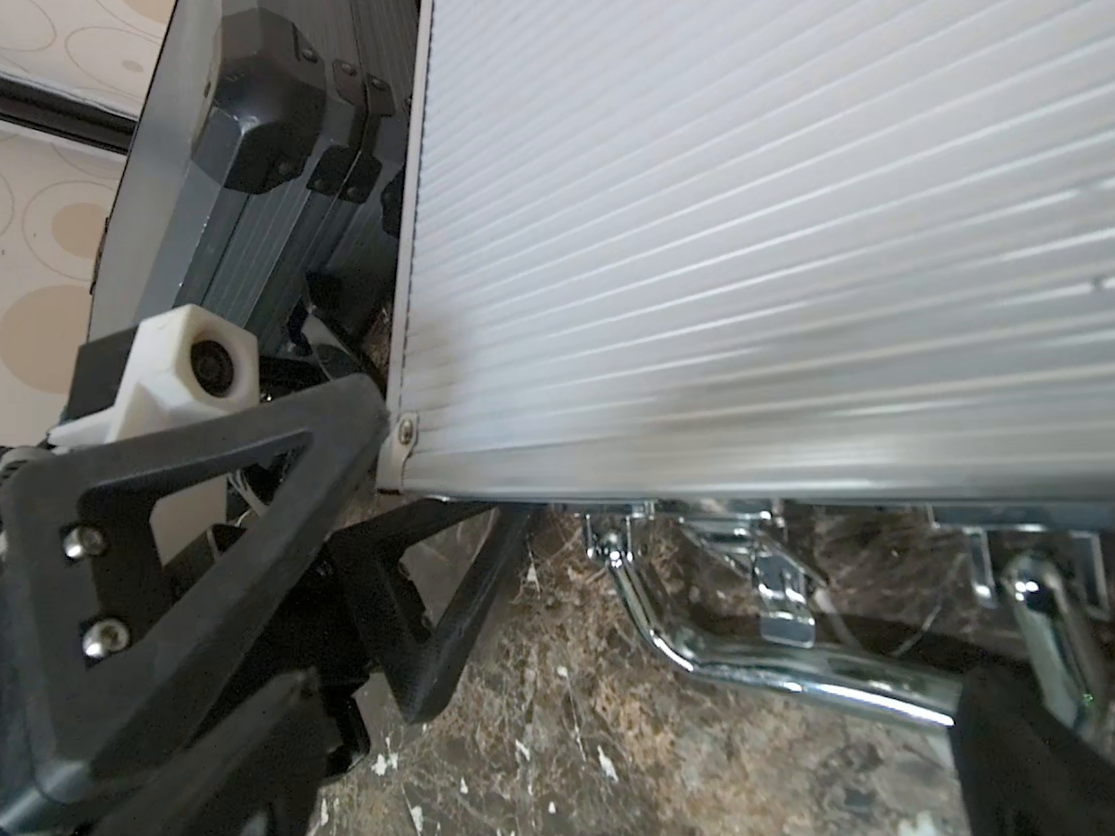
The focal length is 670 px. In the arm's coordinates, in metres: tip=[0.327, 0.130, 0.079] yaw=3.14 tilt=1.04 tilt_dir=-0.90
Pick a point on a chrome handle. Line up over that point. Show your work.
Chrome handle: at (771, 677)
Going straight down, the gripper lands at: (873, 653)
Gap right in the picture ≈ -0.023 m
Gap up in the picture ≈ -0.007 m
Picture right, in the arm's axes = (cos(yaw), sin(yaw)) = (cos(3.14), sin(3.14)) = (-1.000, 0.002)
Picture up, in the arm's axes = (-sin(yaw), cos(yaw)) = (-0.002, -1.000)
Move = gap right × picture right + gap up × picture up = -0.023 × (-1.000, 0.002) + (-0.007) × (-0.002, -1.000) = (0.023, 0.007) m
Target = tip + move = (0.327, 0.130) + (0.023, 0.007) = (0.350, 0.137) m
Distance to move = √(0.023² + 0.007²) = 0.024 m
Lined up to begin with (within 0.02 m)? 0.024 ≥ 0.02, so no
